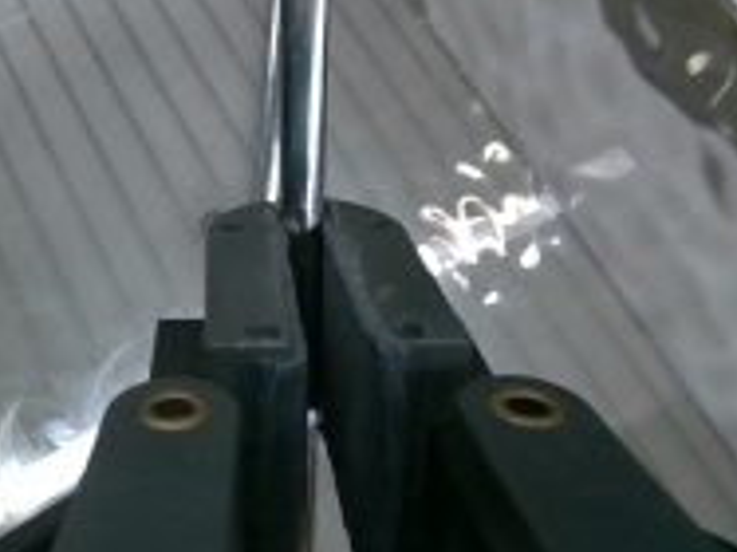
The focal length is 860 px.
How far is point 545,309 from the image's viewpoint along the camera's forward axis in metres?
0.20

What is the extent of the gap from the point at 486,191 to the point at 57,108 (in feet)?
0.34

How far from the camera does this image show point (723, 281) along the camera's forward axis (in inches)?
8.32

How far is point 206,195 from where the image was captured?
19.3 centimetres

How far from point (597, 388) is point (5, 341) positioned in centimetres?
12.7

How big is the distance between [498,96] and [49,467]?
0.444 ft

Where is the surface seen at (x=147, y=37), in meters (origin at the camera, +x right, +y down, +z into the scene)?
(-0.055, -0.059, 0.203)

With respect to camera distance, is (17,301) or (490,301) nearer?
(17,301)

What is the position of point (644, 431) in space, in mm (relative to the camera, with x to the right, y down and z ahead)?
(57, 32, 195)

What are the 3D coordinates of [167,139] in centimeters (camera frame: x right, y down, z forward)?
(-4.7, -3.2, 19.6)

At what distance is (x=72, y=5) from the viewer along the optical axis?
203 mm

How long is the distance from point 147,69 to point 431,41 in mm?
72

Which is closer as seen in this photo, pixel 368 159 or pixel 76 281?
pixel 76 281

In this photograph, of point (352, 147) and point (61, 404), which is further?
point (352, 147)

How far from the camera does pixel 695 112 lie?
0.22 metres

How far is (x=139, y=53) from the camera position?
202 mm

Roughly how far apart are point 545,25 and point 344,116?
0.197 feet

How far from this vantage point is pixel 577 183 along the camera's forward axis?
0.696 feet

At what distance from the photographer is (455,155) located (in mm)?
208

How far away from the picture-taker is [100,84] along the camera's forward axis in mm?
197
